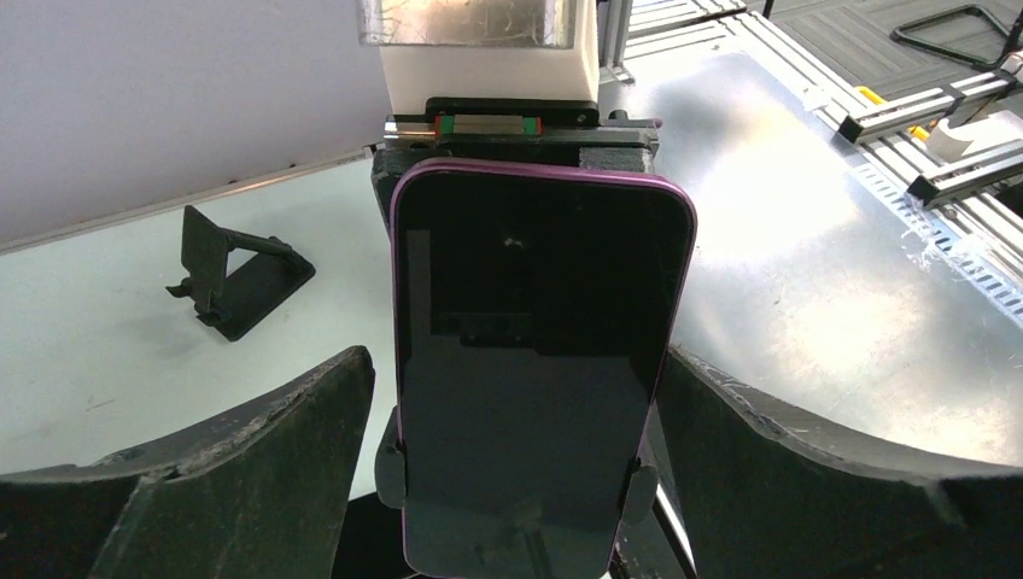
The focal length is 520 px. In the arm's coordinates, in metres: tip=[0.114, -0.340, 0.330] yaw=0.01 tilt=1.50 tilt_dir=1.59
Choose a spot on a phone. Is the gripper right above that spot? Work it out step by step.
Phone: at (537, 399)
Spot straight below the gripper: (506, 352)
Offset right in the picture ~ 0.009 m
Offset up in the picture ~ -0.015 m
Picture right, in the arm's axes = (cos(yaw), sin(yaw)) = (cos(0.01), sin(0.01)) = (1.000, 0.010)
Picture up, in the arm's axes = (-sin(yaw), cos(yaw)) = (-0.010, 1.000)
Move = offset right * picture right + offset up * picture up = 0.009 * (1.000, 0.010) + (-0.015) * (-0.010, 1.000) = (0.009, -0.015) m
Target = tip + move = (0.114, -0.340) + (0.009, -0.015) = (0.123, -0.355) m
Distance to move = sqrt(0.009**2 + (-0.015)**2) = 0.017 m
Lined up (within 0.02 m)? 0.017 < 0.02, so yes
